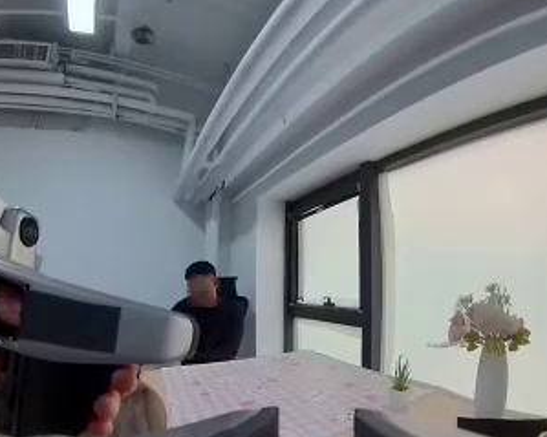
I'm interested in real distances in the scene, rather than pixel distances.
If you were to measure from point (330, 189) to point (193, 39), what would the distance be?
195.0cm

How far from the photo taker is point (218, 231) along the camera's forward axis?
2758mm

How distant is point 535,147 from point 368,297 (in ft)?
3.47

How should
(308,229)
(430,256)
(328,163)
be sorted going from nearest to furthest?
1. (430,256)
2. (328,163)
3. (308,229)

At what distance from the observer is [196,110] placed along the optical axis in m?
2.98

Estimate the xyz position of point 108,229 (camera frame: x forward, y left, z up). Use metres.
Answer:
(2.609, 1.621, -0.058)

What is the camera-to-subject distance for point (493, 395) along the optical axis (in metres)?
0.40

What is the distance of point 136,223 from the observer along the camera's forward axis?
2726 millimetres

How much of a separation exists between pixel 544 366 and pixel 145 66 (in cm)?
365.3

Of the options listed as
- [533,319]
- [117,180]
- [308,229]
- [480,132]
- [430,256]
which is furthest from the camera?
[117,180]

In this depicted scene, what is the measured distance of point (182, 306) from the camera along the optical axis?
174.6 cm

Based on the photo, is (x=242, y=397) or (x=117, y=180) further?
(x=117, y=180)

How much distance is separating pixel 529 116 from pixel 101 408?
139.0cm

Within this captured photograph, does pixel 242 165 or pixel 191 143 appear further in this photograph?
pixel 191 143

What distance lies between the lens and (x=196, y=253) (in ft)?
9.46

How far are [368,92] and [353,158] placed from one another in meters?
0.38

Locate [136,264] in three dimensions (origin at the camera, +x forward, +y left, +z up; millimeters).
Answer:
(2625, 1360, -408)

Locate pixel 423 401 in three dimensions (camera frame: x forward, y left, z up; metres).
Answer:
(0.586, -0.412, -0.500)

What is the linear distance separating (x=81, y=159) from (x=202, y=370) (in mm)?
2660

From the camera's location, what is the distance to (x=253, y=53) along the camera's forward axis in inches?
44.69

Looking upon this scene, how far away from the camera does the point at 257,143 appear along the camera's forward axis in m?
1.84

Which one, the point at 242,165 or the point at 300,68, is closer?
the point at 300,68

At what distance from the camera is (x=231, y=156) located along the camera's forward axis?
2.04 meters
